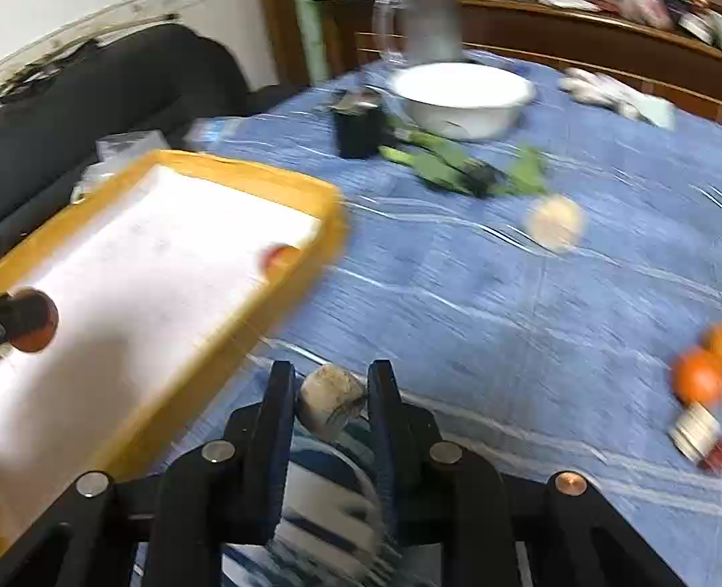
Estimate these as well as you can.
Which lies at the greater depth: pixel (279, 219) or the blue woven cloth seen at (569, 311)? pixel (279, 219)
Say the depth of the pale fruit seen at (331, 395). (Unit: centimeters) 11.9 cm
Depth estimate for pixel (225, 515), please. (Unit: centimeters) 6.2 cm
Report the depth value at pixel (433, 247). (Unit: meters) 0.294 m
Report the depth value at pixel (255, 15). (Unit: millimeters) 1310 mm
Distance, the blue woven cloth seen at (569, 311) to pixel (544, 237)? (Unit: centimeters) 6.3 cm
